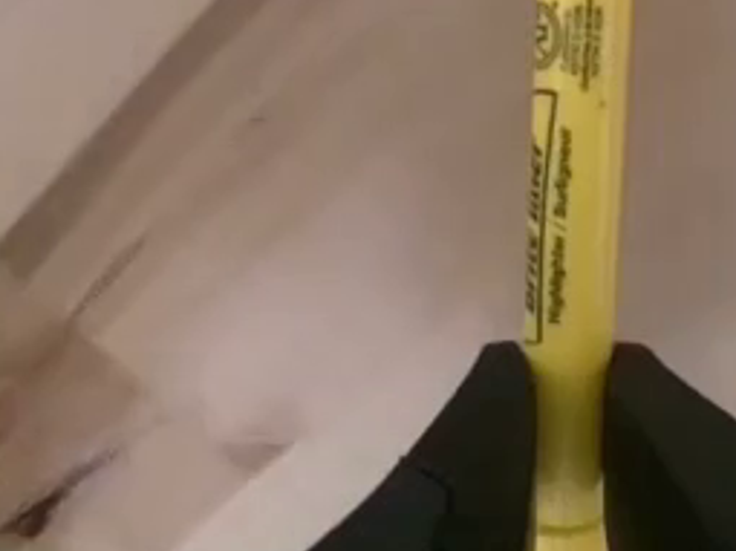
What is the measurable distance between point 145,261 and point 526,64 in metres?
0.056

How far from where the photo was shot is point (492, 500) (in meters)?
0.069

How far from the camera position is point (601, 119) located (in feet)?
0.299

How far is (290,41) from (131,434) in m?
0.061

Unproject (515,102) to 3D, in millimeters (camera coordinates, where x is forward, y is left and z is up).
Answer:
(111, -18, 21)

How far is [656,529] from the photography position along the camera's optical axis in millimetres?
76

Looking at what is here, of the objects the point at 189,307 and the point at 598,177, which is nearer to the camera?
the point at 598,177

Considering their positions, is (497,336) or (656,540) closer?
(656,540)

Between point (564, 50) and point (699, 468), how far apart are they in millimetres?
42

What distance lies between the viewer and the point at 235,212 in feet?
0.402

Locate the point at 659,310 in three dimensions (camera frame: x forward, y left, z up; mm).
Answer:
(118, -38, -4)

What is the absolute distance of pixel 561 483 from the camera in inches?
4.05

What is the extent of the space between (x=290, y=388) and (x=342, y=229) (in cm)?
2.5

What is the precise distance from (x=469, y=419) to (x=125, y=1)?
0.067m

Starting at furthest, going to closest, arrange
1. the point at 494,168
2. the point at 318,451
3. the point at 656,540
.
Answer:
the point at 318,451
the point at 494,168
the point at 656,540

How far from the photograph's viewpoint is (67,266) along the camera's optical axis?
0.425 ft

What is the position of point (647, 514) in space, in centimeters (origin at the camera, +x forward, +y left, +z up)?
(7.9, -2.4, -2.1)

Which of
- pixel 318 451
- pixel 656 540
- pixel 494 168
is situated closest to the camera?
pixel 656 540

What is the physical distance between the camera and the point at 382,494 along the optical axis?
71 millimetres

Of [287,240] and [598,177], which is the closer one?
[598,177]

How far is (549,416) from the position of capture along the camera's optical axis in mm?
102

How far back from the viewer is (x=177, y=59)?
11.6cm

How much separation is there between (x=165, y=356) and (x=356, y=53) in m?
0.050
